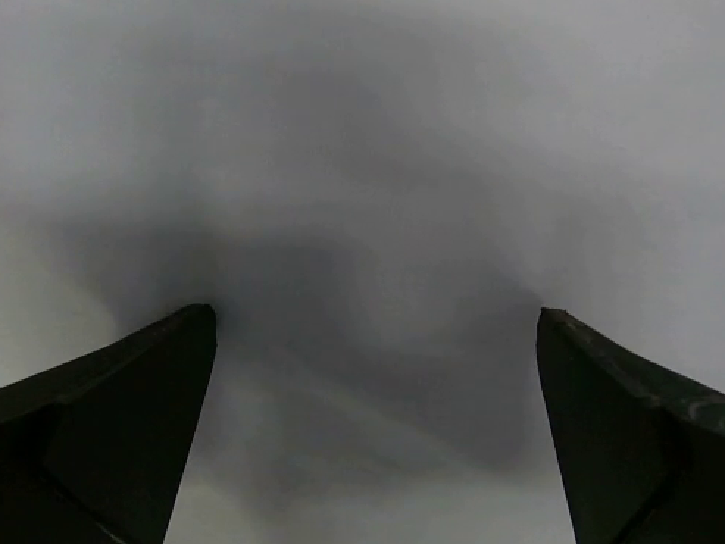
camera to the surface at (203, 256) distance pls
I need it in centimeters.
14.9

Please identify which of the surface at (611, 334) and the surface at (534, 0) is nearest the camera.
surface at (534, 0)

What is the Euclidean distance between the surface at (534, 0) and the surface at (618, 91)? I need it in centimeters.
3.0

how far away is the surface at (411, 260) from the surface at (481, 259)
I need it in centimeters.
1.8

